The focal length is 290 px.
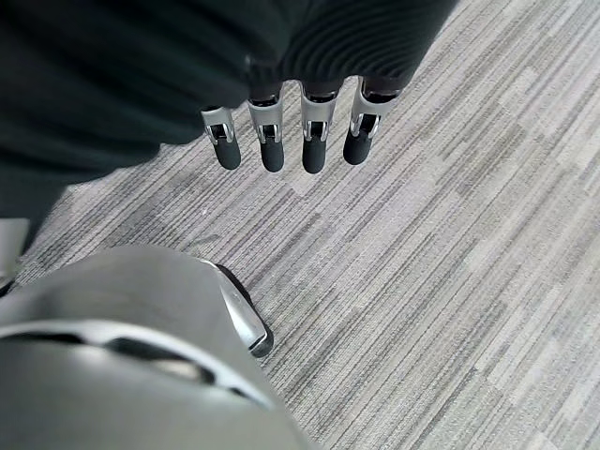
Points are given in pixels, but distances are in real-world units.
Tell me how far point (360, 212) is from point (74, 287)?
473 millimetres

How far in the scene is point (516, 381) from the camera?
574 mm

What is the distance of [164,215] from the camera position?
1.703 feet

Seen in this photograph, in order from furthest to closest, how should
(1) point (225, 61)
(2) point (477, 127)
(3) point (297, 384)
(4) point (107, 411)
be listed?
(2) point (477, 127), (3) point (297, 384), (4) point (107, 411), (1) point (225, 61)

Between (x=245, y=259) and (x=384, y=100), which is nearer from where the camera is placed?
(x=384, y=100)

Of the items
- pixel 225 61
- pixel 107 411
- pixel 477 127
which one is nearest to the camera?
pixel 225 61

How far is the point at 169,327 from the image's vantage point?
16.6 cm

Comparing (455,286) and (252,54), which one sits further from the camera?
(455,286)

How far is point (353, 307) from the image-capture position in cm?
54.7

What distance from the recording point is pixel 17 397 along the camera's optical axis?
87 mm

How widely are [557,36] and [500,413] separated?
807 millimetres

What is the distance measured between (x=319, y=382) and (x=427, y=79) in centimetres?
61.9

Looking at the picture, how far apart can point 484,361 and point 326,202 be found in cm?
42.9

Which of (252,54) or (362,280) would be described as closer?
(252,54)

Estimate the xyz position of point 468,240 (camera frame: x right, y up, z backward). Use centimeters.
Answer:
(35.7, -0.3, -58.0)

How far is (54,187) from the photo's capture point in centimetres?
9.1

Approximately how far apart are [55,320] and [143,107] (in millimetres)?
115

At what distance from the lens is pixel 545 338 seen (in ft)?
1.92

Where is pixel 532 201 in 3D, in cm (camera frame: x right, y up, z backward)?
(50.3, 7.7, -60.2)

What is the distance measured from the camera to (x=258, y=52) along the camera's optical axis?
66 millimetres

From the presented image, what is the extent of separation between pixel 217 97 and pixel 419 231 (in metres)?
0.57

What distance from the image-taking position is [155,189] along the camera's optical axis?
1.706ft

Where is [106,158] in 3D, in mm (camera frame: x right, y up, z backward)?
(-51, 23, -85)
